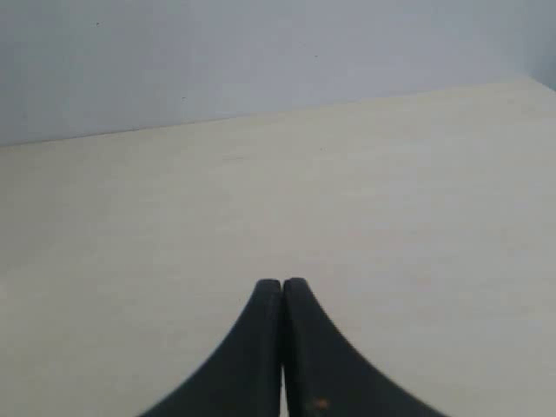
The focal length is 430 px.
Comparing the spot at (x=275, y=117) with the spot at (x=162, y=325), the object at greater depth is the spot at (x=275, y=117).
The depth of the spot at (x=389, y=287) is 35.5 cm.
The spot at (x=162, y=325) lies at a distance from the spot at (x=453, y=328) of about 22.7 cm.
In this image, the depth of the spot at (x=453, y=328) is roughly 31.5 cm.
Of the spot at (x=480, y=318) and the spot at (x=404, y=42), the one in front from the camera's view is the spot at (x=480, y=318).
